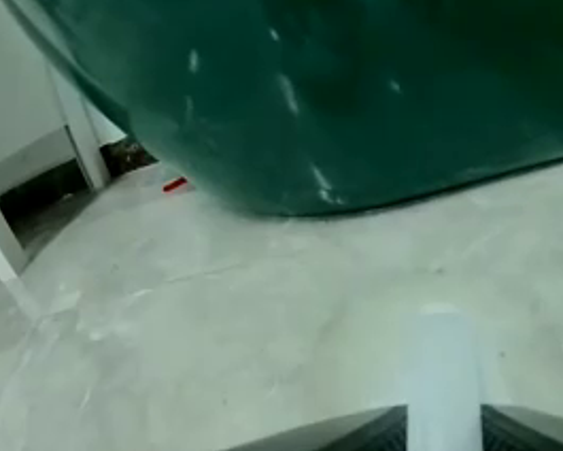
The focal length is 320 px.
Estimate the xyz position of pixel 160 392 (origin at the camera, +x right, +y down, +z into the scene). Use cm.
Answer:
(-10.0, 12.2, 24.8)

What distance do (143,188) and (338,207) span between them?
55.0cm

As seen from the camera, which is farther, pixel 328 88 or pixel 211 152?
pixel 211 152

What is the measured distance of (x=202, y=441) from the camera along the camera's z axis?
0.20m

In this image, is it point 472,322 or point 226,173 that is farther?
point 226,173

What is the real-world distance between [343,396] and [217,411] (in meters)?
0.09

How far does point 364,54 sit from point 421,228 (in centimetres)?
17.6

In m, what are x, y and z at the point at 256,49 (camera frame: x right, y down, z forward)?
(-0.026, -0.129, 0.243)

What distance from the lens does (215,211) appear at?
50.4cm

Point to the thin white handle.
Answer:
[438, 413]

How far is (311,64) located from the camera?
24.8 centimetres

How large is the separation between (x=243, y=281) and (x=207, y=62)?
0.19 metres

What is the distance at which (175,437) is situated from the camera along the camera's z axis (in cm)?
21.0

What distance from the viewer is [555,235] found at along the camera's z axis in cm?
22.5

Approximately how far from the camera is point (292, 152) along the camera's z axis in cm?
31.1

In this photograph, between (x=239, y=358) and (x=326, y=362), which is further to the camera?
(x=239, y=358)

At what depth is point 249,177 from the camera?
13.71 inches

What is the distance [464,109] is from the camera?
0.879 ft
